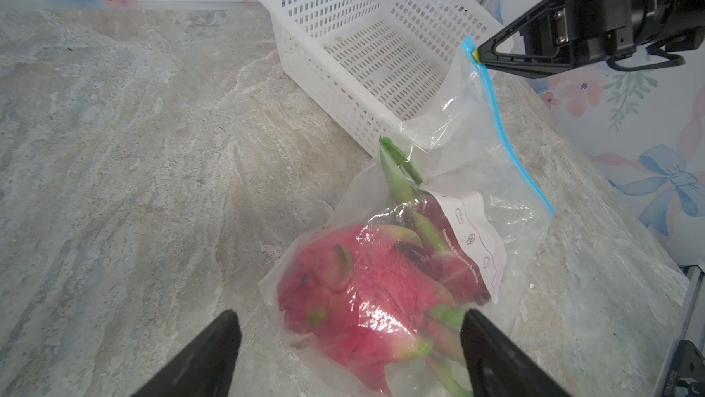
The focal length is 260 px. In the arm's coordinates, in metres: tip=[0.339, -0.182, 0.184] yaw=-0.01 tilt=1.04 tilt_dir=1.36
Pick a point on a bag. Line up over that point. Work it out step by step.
Bag: pixel (426, 246)
Where the gripper would land: (292, 331)
Gap right in the picture: about 0.083 m
Gap up in the picture: about 0.051 m
Picture right, in the arm's axes = (cos(yaw), sin(yaw)) = (cos(-0.01), sin(-0.01)) = (1.000, -0.010)
Picture up, in the arm's axes = (-sin(yaw), cos(yaw)) = (0.010, 1.000)
Move = gap right * picture right + gap up * picture up = 0.083 * (1.000, -0.010) + 0.051 * (0.010, 1.000) = (0.084, 0.050) m
New position = tip + move = (0.339, -0.182) + (0.084, 0.050) = (0.423, -0.132) m
Length of the move = sqrt(0.084^2 + 0.050^2) = 0.098 m
Already lined up (within 0.02 m)? 0.098 >= 0.02, so no
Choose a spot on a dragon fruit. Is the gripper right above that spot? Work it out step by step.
Dragon fruit: pixel (364, 320)
Where the gripper would land: (292, 331)
Gap right in the picture: about 0.032 m
Gap up in the picture: about 0.004 m
Picture right, in the arm's axes = (cos(yaw), sin(yaw)) = (cos(-0.01), sin(-0.01)) = (1.000, -0.010)
Picture up, in the arm's axes = (-sin(yaw), cos(yaw)) = (0.010, 1.000)
Move = gap right * picture right + gap up * picture up = 0.032 * (1.000, -0.010) + 0.004 * (0.010, 1.000) = (0.032, 0.004) m
New position = tip + move = (0.339, -0.182) + (0.032, 0.004) = (0.371, -0.178) m
Length of the move = sqrt(0.032^2 + 0.004^2) = 0.032 m
Lined up (within 0.02 m)? 0.032 >= 0.02, so no
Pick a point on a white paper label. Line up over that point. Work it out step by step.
White paper label: pixel (478, 238)
Where the gripper would land: (292, 331)
Gap right in the picture: about 0.140 m
Gap up in the picture: about 0.064 m
Picture right, in the arm's axes = (cos(yaw), sin(yaw)) = (cos(-0.01), sin(-0.01)) = (1.000, -0.010)
Picture up, in the arm's axes = (-sin(yaw), cos(yaw)) = (0.010, 1.000)
Move = gap right * picture right + gap up * picture up = 0.140 * (1.000, -0.010) + 0.064 * (0.010, 1.000) = (0.141, 0.063) m
New position = tip + move = (0.339, -0.182) + (0.141, 0.063) = (0.480, -0.119) m
Length of the move = sqrt(0.141^2 + 0.063^2) = 0.154 m
Already lined up (within 0.02 m)? 0.154 >= 0.02, so no
